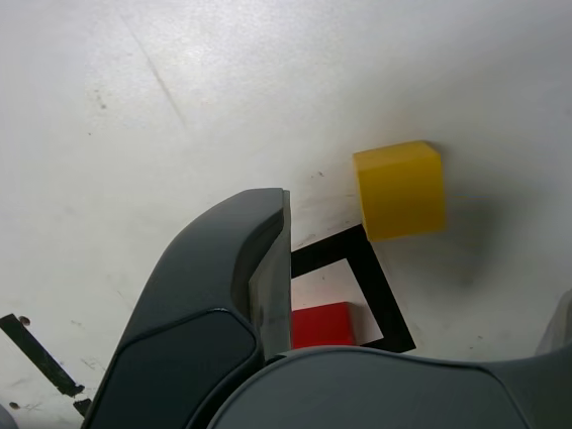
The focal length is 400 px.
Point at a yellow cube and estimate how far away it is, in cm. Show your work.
Position in the image: (398, 177)
Endpoints: (360, 197), (442, 183)
Span in pixels = √((442 − 360)² + (197 − 183)²) = 83 px
True span ≈ 4.0 cm
Depth = focal length × true span / span in pixels = 400 × 4.0 / 83 = 19.3 cm
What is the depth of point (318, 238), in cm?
25.9
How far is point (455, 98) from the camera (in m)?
0.215
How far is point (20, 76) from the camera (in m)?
0.233
